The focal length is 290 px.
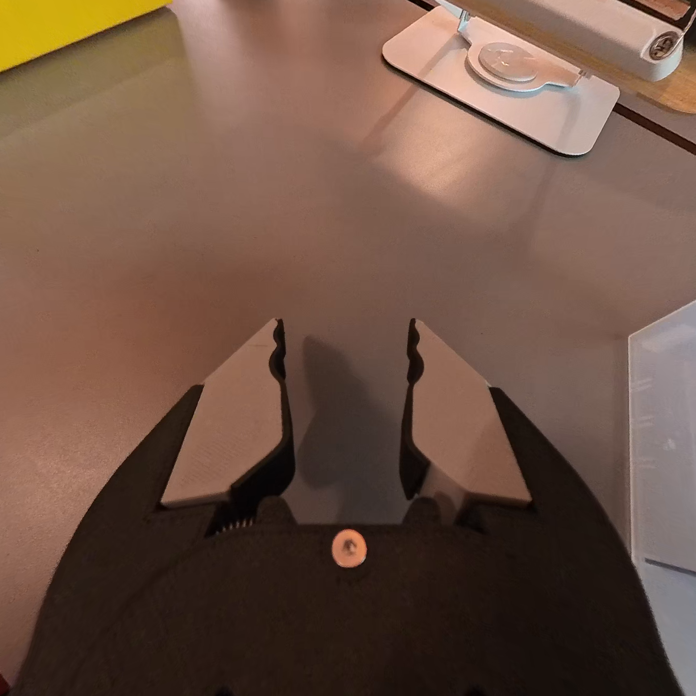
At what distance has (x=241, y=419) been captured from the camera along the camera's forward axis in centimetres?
7.9

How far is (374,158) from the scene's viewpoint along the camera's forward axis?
239mm

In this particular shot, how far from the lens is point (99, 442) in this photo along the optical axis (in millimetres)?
141

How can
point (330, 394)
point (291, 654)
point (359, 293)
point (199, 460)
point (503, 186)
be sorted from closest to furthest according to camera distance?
1. point (291, 654)
2. point (199, 460)
3. point (330, 394)
4. point (359, 293)
5. point (503, 186)

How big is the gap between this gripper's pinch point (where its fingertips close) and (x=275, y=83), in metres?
0.256

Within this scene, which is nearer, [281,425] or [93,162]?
[281,425]

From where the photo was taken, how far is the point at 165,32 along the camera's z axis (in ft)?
0.885

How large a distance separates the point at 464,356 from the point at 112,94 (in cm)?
33.4

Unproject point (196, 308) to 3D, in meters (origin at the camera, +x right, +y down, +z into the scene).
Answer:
(-0.090, -0.023, 0.172)

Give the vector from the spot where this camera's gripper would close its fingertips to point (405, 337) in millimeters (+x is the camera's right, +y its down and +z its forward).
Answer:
(36, 7, 28)

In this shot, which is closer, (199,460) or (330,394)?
(199,460)

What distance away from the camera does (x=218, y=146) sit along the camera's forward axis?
22.4cm

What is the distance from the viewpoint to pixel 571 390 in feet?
0.591

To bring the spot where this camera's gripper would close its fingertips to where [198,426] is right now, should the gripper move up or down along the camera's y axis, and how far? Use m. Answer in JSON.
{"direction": "down", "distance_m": 0.035}

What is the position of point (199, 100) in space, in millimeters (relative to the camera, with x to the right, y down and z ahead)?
(-122, -203, 240)

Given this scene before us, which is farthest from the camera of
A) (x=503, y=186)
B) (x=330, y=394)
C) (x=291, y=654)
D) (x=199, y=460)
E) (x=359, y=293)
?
(x=503, y=186)

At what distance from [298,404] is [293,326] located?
0.047m

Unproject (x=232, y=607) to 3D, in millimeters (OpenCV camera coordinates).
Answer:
(-17, 38, 43)

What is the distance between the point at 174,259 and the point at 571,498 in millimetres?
216

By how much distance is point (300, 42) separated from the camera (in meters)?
0.290

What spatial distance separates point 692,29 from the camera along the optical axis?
166 mm

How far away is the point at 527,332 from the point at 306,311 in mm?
145

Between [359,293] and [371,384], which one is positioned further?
[359,293]

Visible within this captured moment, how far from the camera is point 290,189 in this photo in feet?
0.708

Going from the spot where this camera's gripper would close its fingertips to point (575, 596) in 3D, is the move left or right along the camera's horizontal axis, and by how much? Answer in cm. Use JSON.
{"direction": "right", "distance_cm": 3.8}

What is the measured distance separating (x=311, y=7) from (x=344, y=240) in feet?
1.044

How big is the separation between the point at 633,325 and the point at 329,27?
1.312 ft
